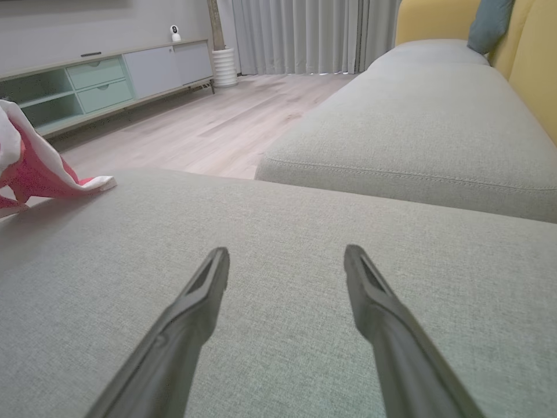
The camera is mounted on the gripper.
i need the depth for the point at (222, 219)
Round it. The point at (222, 219) sits about 32 centimetres away.
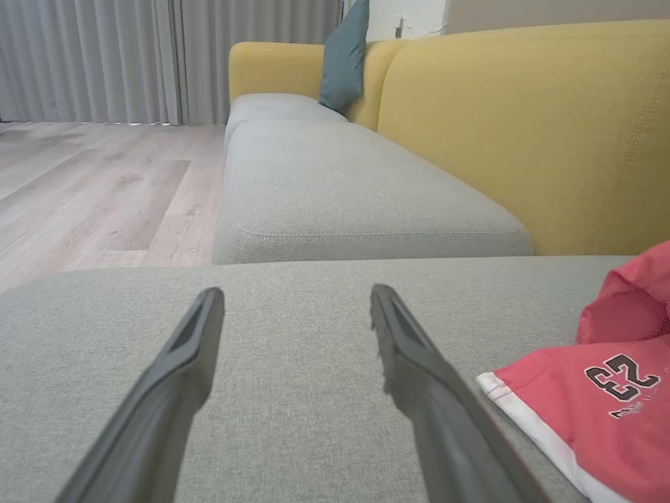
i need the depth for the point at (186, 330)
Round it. The point at (186, 330) sits about 9 centimetres away.
